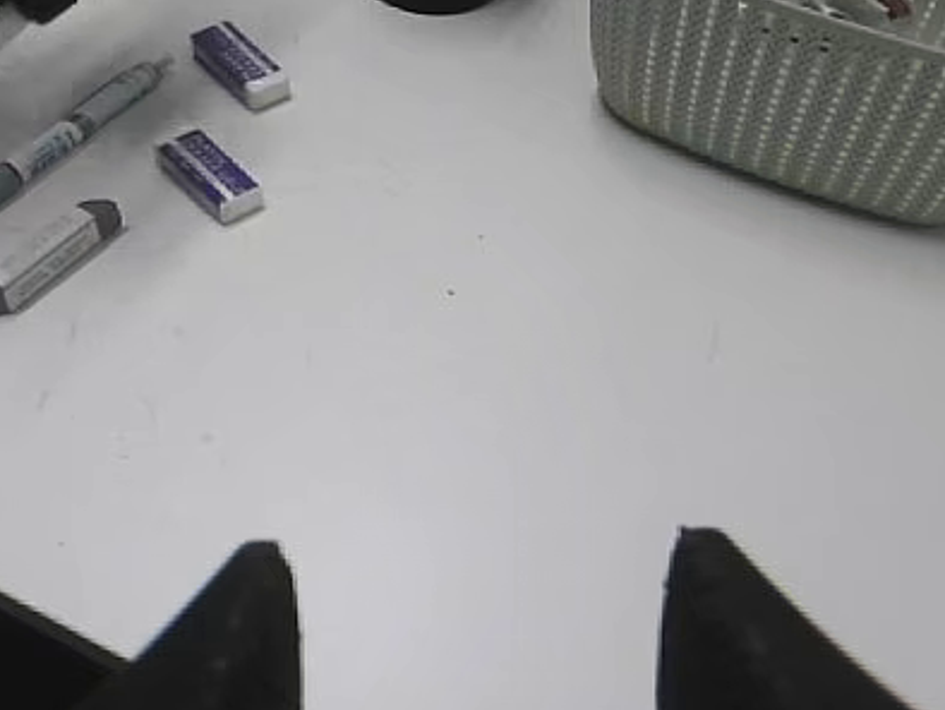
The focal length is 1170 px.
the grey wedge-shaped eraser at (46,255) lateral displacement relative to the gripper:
left by 15 cm
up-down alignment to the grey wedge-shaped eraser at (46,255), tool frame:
down by 6 cm
